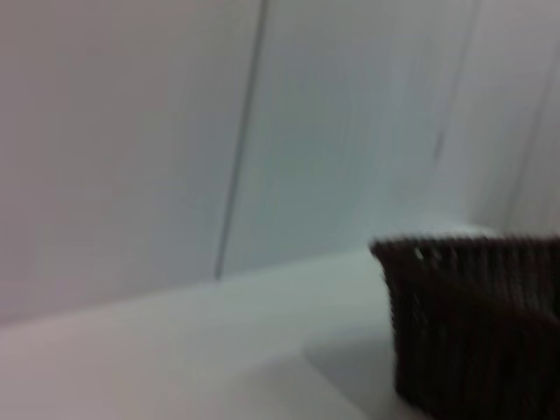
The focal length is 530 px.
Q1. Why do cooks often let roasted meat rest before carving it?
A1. Resting helps the meat keep more of its juices when it is cut.

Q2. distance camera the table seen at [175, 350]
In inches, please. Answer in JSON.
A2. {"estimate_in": 15.9}

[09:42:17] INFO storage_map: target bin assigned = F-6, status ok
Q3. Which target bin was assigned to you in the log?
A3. Bin F-6

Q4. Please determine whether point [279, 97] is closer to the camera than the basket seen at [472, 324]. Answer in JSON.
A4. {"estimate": false}

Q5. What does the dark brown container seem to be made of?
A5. Woven wicker or rattan-like material

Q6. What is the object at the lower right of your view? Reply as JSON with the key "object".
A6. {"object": "dark woven basket"}

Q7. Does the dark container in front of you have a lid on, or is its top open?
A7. Its top is open, with no lid on it.

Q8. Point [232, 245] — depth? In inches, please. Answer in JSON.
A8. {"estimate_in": 20.7}

